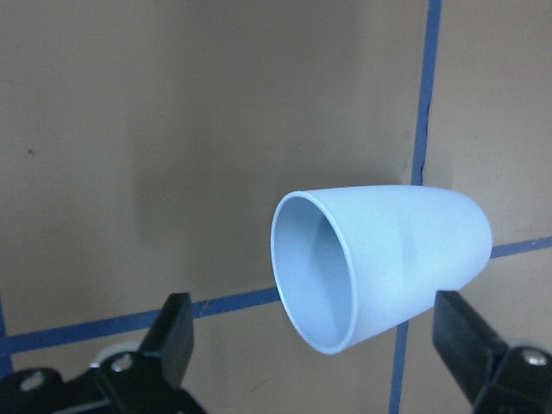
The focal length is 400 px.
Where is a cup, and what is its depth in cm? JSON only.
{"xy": [365, 254], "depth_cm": 16.7}
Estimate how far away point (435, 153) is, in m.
0.27
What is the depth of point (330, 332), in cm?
19.9
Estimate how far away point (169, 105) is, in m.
0.20
